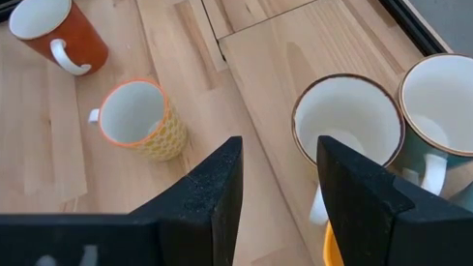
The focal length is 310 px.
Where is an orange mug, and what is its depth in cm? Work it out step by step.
Pixel: (50, 25)
Opposite edges: (41, 53), (81, 13)
Size in the image = √((81 − 41)² + (53 − 13)²) = 57 px
Physical size ≈ 8.1 cm
Depth = focal length × physical size ÷ size in the image = 310 × 8.1 ÷ 57 = 44.1 cm
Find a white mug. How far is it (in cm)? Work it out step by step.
Pixel: (345, 109)
Opposite edges: (292, 118), (402, 120)
Size in the image = √((402 − 292)² + (120 − 118)²) = 110 px
Physical size ≈ 9.2 cm
Depth = focal length × physical size ÷ size in the image = 310 × 9.2 ÷ 110 = 25.9 cm
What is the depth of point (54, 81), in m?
0.537
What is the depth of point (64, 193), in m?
0.442
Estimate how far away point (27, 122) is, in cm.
50.6
